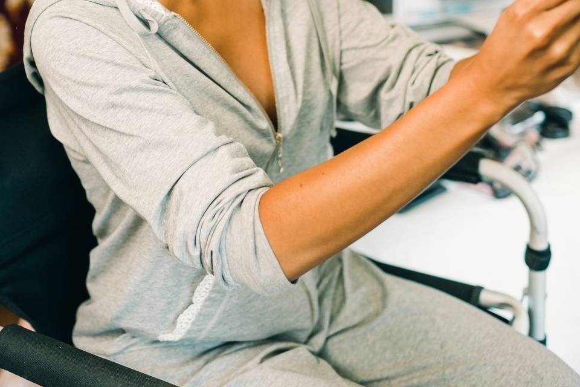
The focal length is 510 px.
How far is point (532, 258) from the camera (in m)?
0.807
